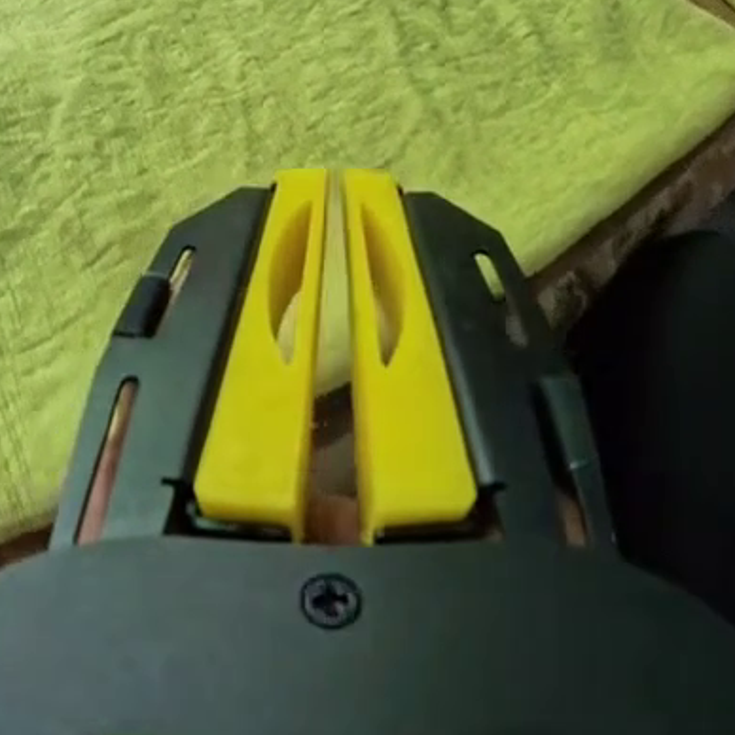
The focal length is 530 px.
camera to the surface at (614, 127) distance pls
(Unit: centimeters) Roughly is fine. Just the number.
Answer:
28
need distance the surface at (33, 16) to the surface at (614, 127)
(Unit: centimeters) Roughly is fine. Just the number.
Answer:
37
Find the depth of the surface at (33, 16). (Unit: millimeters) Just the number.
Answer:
234
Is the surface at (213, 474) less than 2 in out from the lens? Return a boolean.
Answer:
False
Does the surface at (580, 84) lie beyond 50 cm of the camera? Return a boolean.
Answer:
False
